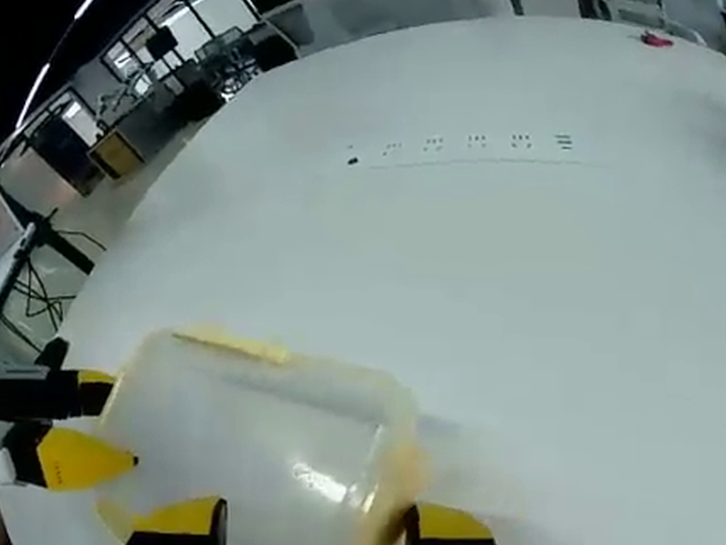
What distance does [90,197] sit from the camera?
3746mm

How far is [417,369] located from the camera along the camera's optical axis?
0.649 ft

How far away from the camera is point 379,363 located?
20.9 centimetres

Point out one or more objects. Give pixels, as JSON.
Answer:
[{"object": "container", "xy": [271, 449]}]

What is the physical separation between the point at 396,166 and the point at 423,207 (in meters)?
0.070

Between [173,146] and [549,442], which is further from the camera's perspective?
[173,146]

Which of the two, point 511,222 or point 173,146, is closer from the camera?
point 511,222

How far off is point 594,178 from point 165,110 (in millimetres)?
4988

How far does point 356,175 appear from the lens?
346 millimetres

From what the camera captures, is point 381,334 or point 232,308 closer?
point 381,334

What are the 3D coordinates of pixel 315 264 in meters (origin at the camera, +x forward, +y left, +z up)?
(0.283, 0.038, 0.006)

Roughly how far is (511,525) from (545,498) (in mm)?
21

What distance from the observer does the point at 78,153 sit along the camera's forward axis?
376.0 centimetres

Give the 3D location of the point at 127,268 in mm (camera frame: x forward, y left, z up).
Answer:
(437, 337, 18)

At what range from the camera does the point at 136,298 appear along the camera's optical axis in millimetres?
374

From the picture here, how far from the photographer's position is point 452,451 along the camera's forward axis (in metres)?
0.161

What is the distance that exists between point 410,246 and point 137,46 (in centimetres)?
600.4

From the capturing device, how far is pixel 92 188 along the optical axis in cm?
401.9
